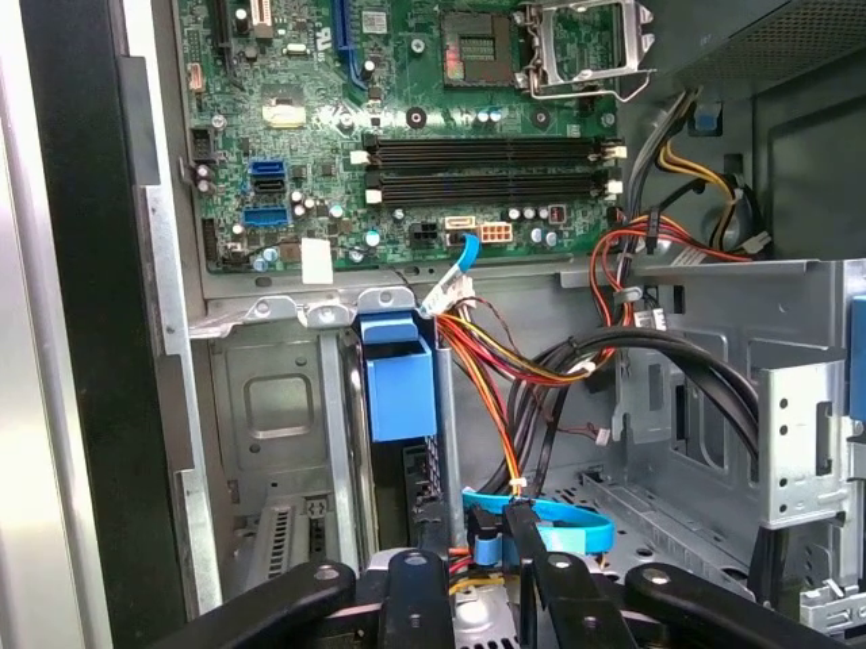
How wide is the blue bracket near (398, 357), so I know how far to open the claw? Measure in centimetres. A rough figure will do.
2 centimetres wide.
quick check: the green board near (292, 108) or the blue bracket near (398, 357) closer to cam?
The blue bracket, it seems.
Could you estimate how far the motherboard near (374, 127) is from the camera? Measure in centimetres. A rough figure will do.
30 centimetres from the camera.
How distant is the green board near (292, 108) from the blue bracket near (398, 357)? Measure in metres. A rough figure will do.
Around 0.19 metres, point to point.
